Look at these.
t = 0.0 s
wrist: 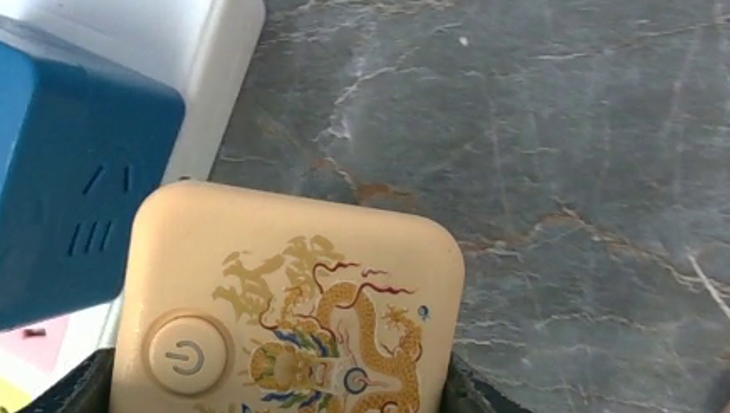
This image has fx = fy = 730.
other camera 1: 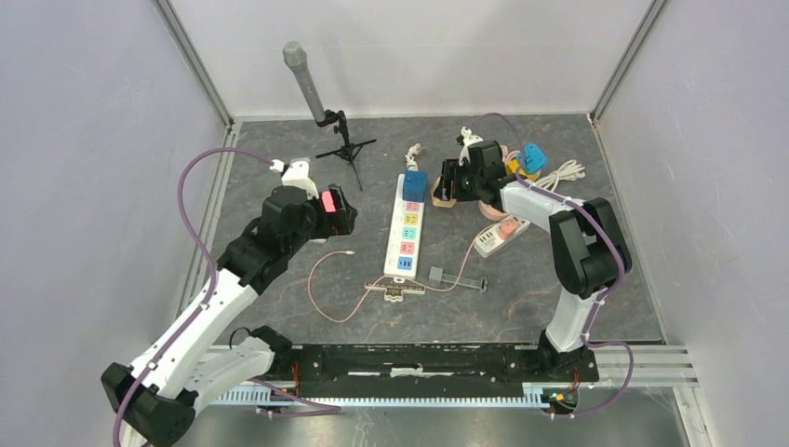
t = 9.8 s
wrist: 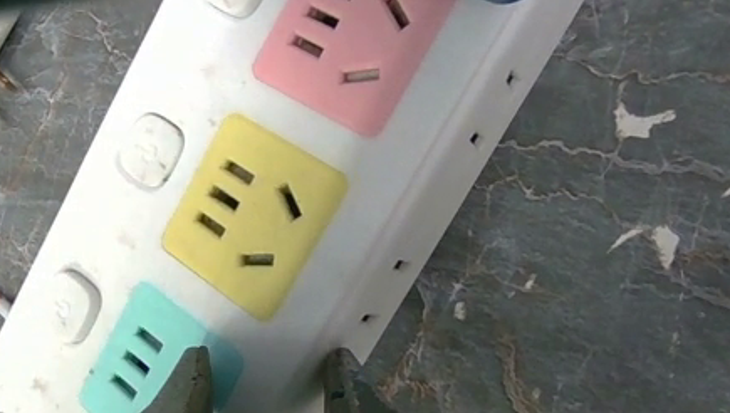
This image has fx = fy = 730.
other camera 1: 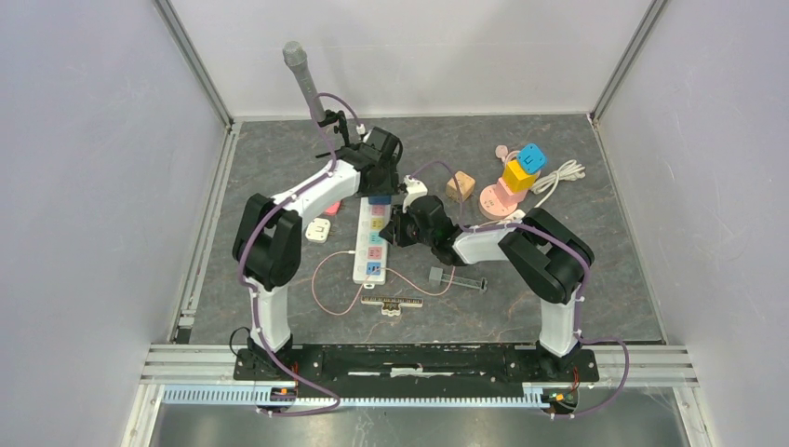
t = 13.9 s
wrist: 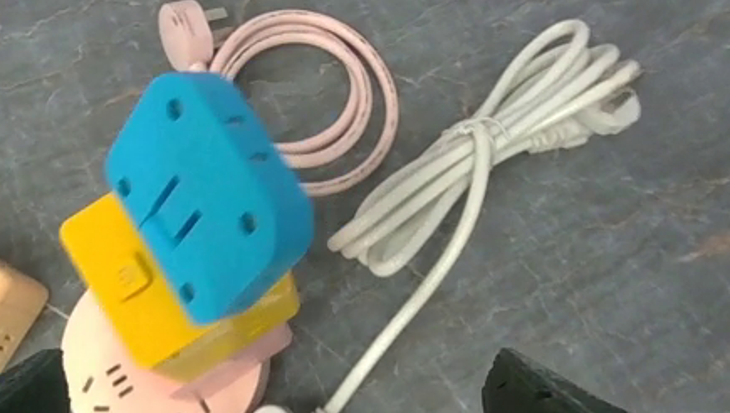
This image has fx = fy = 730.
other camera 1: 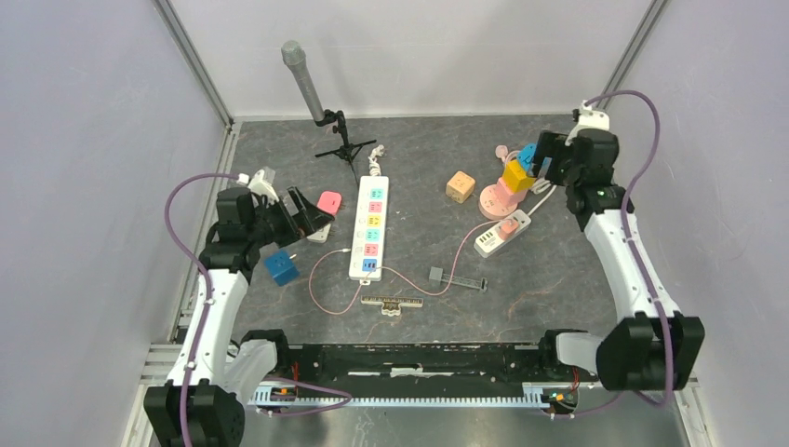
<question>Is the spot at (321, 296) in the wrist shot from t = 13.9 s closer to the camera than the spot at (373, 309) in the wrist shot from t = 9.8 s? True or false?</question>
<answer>False</answer>
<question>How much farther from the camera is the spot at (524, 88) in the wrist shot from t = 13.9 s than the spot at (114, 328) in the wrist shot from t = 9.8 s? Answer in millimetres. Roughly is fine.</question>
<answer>244 mm</answer>
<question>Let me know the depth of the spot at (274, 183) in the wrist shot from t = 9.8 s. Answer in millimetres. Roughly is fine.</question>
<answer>Roughly 147 mm</answer>
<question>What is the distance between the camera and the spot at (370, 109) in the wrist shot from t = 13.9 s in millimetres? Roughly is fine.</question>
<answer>Roughly 397 mm</answer>
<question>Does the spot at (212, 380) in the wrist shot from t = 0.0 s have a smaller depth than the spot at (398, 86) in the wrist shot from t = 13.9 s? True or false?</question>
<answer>True</answer>
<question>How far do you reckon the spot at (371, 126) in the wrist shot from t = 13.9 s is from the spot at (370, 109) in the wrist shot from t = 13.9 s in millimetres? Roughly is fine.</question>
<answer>Roughly 10 mm</answer>
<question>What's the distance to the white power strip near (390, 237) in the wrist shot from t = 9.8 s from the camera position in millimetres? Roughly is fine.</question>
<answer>Roughly 140 mm</answer>
